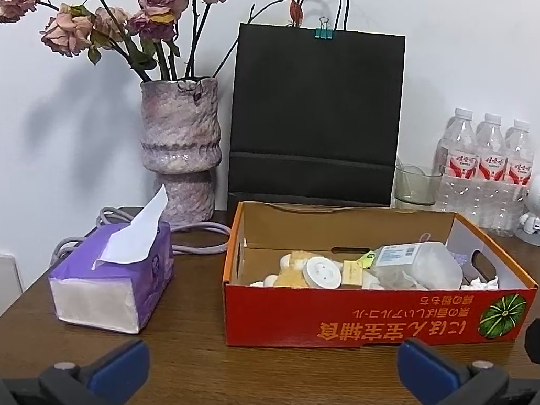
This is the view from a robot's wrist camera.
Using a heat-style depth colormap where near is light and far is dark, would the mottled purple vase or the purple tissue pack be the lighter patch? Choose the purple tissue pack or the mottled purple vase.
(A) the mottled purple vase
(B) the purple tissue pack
(B) the purple tissue pack
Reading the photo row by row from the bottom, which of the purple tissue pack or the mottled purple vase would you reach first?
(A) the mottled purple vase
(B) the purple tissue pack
(B) the purple tissue pack
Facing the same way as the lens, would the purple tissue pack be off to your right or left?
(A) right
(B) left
(B) left
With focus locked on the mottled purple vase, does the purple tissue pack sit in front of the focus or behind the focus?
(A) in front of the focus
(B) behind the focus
(A) in front of the focus
